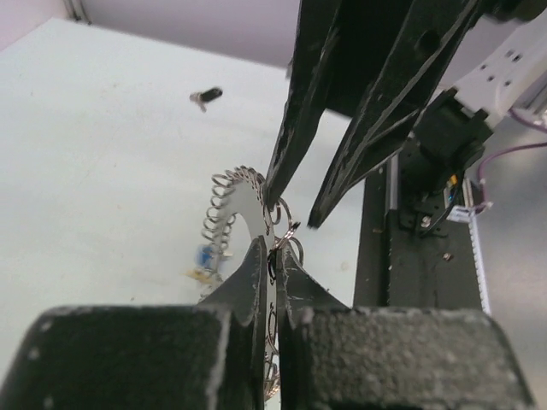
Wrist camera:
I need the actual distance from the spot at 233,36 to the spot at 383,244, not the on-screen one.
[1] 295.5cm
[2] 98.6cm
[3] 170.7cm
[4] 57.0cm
[4]
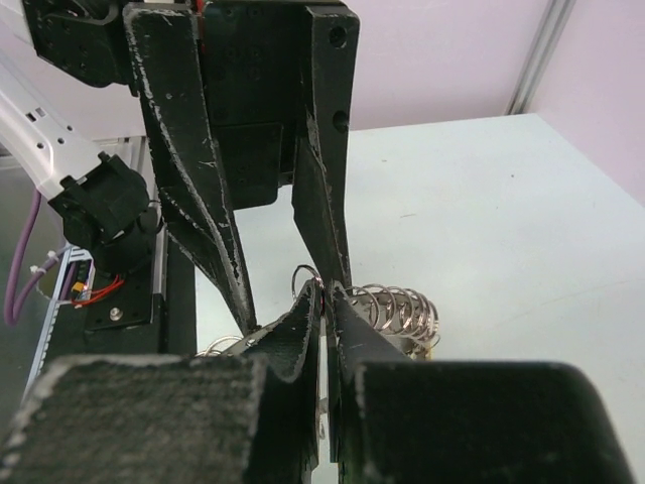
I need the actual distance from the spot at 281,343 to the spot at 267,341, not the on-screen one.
0.3cm
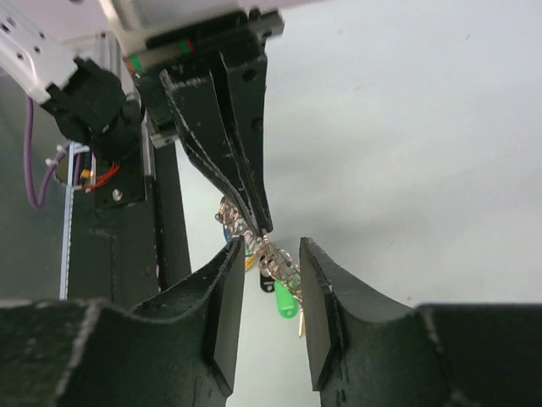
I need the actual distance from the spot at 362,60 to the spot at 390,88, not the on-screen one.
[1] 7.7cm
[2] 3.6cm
[1]
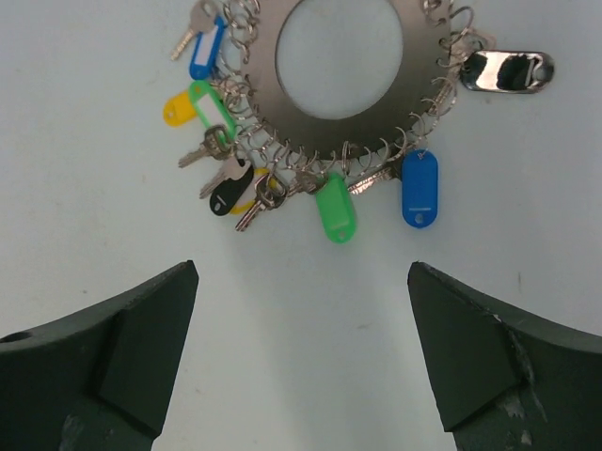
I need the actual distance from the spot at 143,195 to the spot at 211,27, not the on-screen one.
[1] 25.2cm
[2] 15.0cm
[2]
